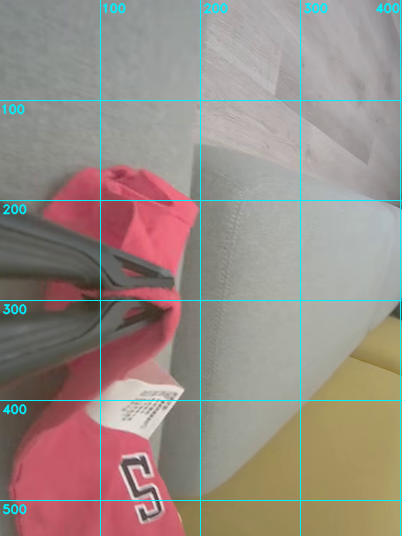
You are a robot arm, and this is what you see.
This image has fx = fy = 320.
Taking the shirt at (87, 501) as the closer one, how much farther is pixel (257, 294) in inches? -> 9.9 inches.
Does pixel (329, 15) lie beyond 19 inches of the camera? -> Yes.
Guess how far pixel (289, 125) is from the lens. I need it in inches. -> 44.6 inches.
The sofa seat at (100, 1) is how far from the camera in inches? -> 6.9 inches.
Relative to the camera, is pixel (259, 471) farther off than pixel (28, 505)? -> Yes.
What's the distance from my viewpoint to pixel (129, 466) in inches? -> 8.8 inches.
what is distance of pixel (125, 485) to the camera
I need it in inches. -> 8.8 inches.
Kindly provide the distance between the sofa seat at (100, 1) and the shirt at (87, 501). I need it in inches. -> 11.8 inches.
